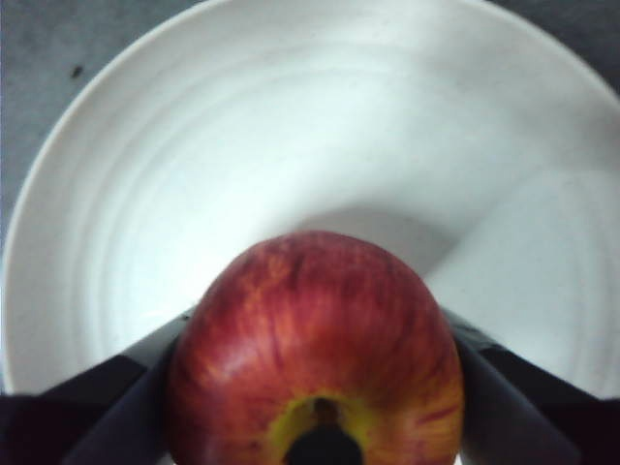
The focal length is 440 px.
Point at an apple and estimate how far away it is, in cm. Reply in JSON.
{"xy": [315, 315], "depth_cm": 7.9}
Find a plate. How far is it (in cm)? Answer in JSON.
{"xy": [429, 130], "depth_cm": 13.7}
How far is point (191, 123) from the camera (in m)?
0.138
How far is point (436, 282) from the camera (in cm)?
14.7
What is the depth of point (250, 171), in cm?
14.2
